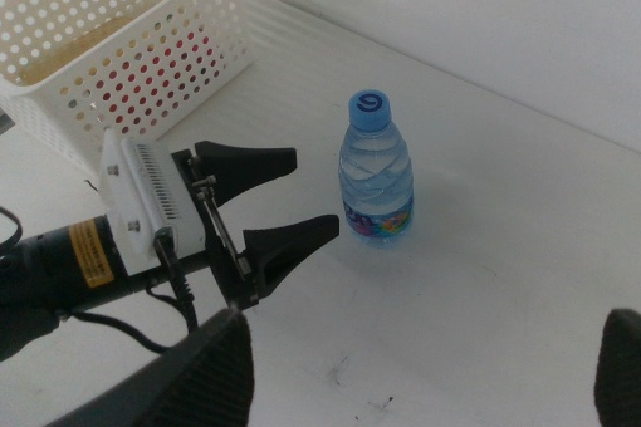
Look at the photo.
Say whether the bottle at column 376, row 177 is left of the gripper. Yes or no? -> yes
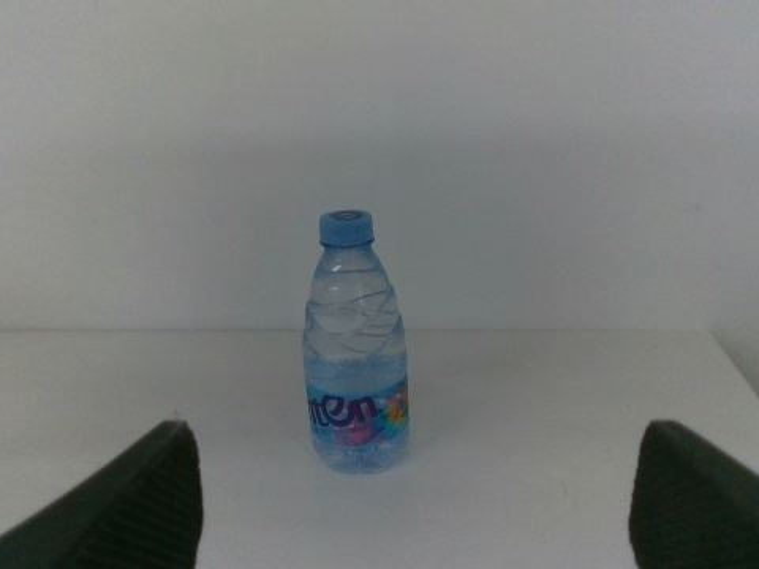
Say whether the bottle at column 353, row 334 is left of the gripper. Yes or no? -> yes
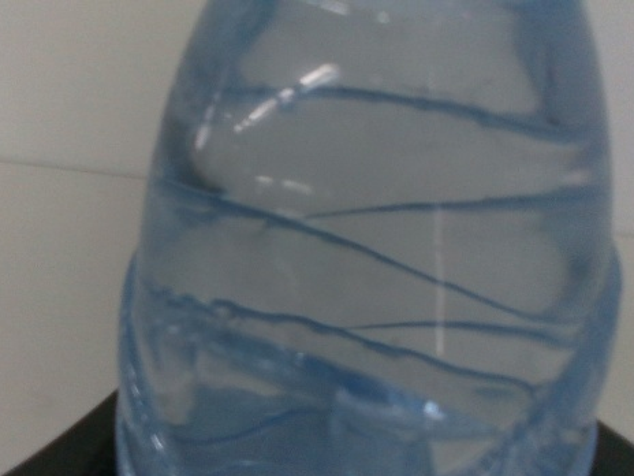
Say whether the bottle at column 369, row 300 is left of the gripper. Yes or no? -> no
